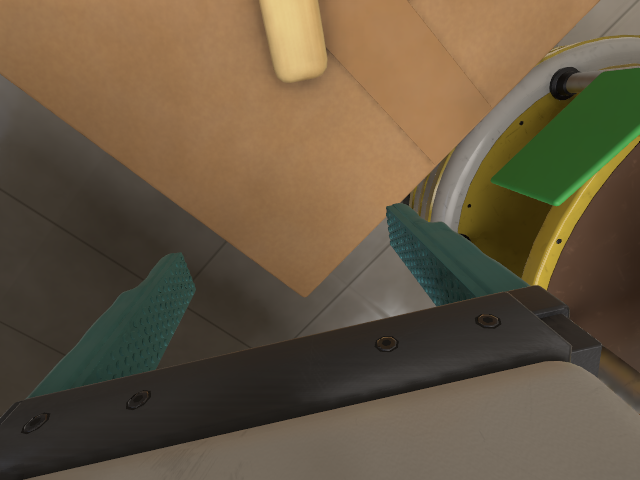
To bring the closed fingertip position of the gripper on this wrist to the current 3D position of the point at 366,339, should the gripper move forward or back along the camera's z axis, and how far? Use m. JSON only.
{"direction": "back", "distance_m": 0.115}

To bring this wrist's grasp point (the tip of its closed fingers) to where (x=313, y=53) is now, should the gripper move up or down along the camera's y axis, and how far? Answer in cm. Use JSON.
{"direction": "up", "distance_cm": 16.7}

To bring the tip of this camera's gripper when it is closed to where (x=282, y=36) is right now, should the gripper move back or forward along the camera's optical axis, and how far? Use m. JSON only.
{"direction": "forward", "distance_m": 0.102}

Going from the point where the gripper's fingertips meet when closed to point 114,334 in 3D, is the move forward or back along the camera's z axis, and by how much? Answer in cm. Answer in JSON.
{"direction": "back", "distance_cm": 7.0}

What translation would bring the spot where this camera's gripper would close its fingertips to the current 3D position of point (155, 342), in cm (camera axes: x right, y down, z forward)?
(-4.9, 3.6, -5.0)

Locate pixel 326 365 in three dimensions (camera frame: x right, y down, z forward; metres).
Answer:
(0.001, 0.024, 0.065)

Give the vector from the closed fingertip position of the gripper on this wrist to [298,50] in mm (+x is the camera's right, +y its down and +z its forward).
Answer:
(-2, -168, 107)

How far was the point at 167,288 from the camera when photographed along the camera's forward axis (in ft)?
0.509

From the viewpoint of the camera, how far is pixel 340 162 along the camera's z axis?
36.3cm

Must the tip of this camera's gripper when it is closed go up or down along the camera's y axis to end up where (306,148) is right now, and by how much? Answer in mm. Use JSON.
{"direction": "up", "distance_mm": 101}

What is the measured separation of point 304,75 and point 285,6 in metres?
0.053

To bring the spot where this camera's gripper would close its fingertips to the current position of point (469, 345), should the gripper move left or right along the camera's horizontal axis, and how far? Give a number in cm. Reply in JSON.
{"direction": "right", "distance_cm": 4.5}

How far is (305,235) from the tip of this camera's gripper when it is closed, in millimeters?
205

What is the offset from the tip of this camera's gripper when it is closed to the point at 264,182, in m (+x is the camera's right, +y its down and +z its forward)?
(-0.043, -0.066, 0.178)

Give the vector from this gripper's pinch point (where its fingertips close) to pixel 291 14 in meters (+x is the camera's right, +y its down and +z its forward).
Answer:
(-0.007, -0.192, 0.096)

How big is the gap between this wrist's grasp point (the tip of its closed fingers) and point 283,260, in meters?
0.216

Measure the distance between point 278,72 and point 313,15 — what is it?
53 mm

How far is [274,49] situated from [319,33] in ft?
0.135

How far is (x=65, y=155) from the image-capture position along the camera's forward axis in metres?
0.683

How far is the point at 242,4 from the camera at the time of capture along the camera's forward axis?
30.3cm
